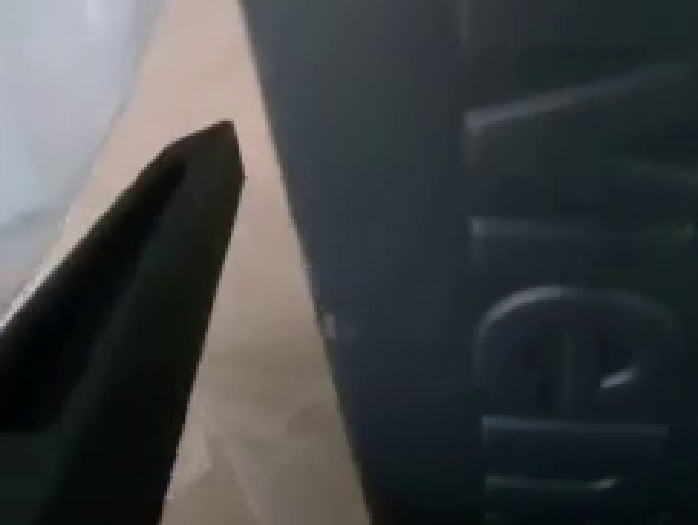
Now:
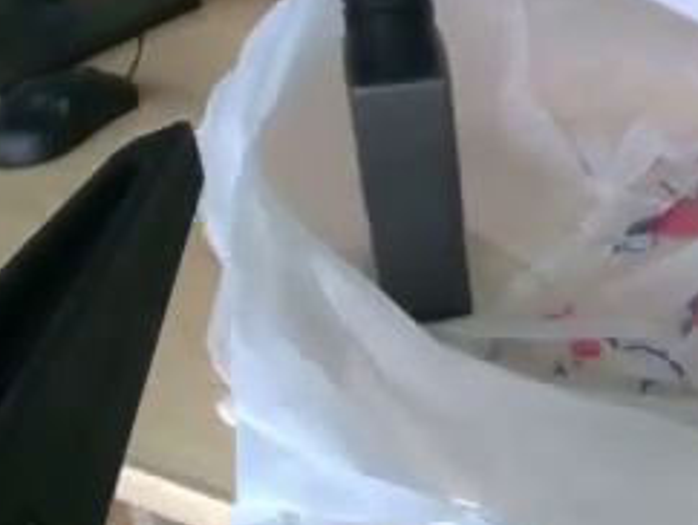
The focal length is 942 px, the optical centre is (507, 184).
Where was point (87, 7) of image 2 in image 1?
out of view
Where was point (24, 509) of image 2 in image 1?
on the gripper
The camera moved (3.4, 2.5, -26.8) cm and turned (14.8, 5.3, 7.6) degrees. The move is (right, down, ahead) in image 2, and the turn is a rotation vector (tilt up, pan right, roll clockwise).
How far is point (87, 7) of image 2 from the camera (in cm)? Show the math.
Match in image 1: out of view, so can't triangulate
Estimated depth ≈ 65.7 cm
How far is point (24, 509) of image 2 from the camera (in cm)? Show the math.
Match in image 1: it moves with the camera, so can't triangulate
Estimated depth ≈ 7.3 cm
